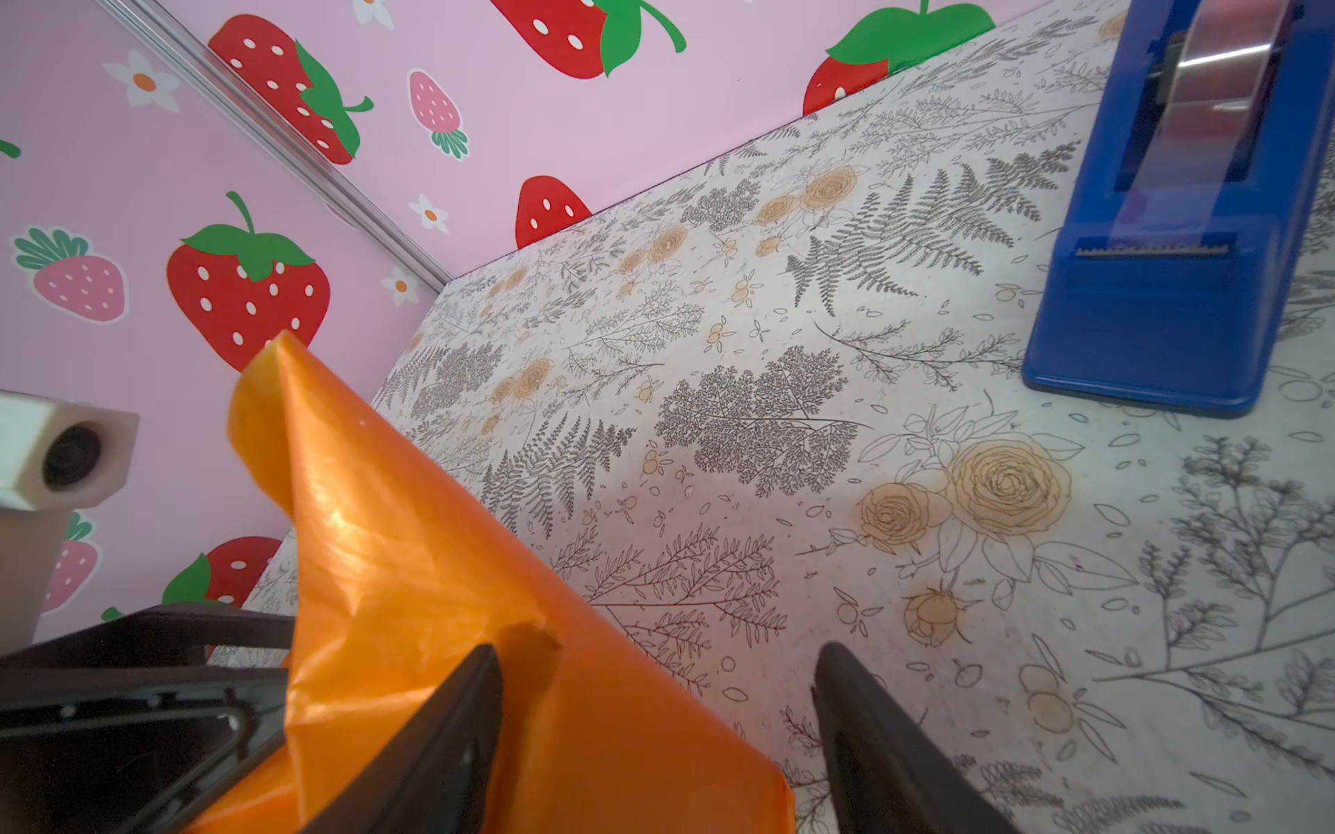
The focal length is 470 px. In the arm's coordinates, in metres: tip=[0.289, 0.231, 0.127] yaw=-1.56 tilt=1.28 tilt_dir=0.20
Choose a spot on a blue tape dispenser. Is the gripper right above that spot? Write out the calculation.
Blue tape dispenser: pixel (1179, 241)
Spot straight below the gripper: (834, 759)
Error right in the picture ≈ 0.145 m
Error up in the picture ≈ 0.091 m
Picture right, in the arm's axes = (cos(yaw), sin(yaw)) = (cos(-1.56), sin(-1.56)) = (0.011, -1.000)
Picture up, in the arm's axes = (-sin(yaw), cos(yaw)) = (1.000, 0.011)
Move = error right * picture right + error up * picture up = 0.145 * (0.011, -1.000) + 0.091 * (1.000, 0.011) = (0.093, -0.144) m
Target = tip + move = (0.289, 0.231) + (0.093, -0.144) = (0.382, 0.087) m
Length of the move = sqrt(0.093^2 + (-0.144)^2) = 0.171 m
Lined up (within 0.02 m)? 0.171 >= 0.02, so no
